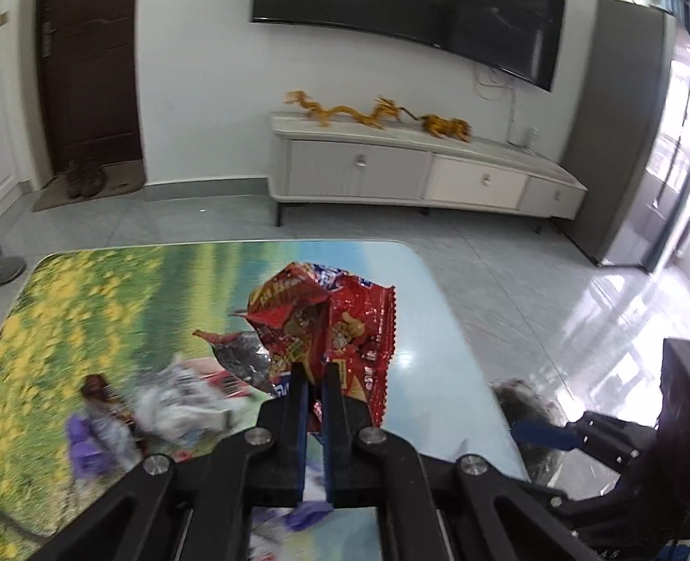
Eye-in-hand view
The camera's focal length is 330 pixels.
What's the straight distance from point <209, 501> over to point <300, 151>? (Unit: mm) 1182 millimetres
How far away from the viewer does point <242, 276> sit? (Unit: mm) 379 millimetres
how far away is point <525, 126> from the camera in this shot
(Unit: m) 1.542 metres
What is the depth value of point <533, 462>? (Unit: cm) 45.7 centimetres
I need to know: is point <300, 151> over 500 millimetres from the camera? yep
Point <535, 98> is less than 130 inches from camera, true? yep
